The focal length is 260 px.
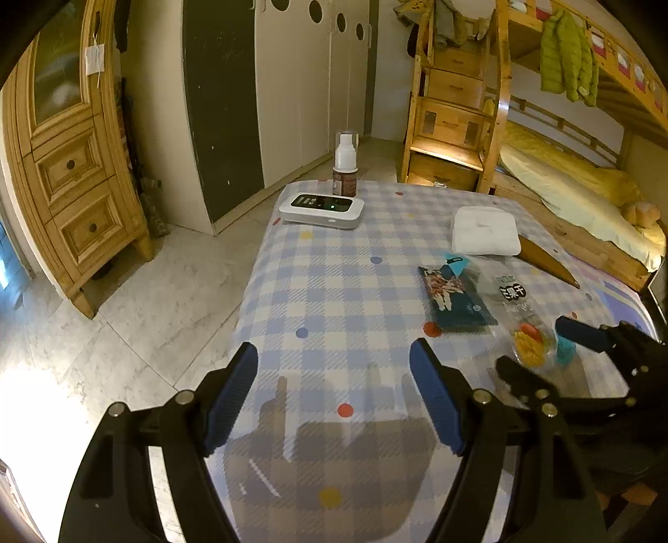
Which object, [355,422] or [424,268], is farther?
[424,268]

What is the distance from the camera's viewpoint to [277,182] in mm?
1287

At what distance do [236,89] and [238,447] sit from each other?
1120 mm

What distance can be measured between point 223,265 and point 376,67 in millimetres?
2449

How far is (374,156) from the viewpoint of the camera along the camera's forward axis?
1861mm

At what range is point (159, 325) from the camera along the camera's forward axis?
2.191 feet

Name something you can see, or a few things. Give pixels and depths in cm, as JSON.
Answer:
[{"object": "table", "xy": [334, 292], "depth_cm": 21.0}]

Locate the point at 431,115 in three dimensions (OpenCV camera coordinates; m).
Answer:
(0.594, -1.012, 1.238)

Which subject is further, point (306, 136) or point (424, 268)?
point (306, 136)

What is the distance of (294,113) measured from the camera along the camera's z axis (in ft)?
3.818

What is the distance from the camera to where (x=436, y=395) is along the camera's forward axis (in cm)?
8.3

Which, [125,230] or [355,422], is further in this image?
[125,230]

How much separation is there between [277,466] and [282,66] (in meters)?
1.406

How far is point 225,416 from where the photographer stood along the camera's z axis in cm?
7.5

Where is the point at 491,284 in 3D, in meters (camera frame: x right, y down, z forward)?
(0.157, 0.002, 0.221)

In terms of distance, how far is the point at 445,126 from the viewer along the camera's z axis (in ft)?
4.086

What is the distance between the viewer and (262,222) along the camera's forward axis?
108.8 centimetres

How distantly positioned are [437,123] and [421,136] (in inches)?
5.44
